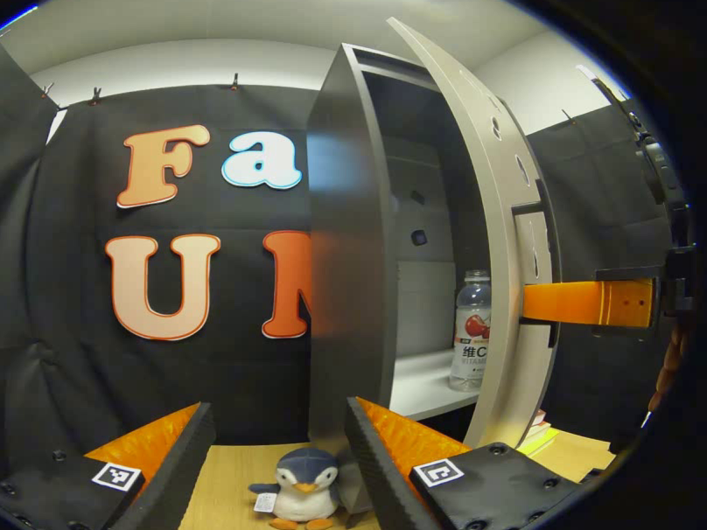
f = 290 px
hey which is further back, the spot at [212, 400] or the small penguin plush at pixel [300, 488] It's the spot at [212, 400].
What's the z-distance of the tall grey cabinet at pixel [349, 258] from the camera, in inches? Depth: 15.8 in.
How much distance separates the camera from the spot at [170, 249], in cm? It's about 59.3 cm away.
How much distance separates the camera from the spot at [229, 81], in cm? It's about 77.9 cm away.
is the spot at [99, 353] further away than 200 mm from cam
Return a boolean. true
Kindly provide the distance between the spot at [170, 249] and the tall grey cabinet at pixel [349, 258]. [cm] Around 49.1 cm, point to point.
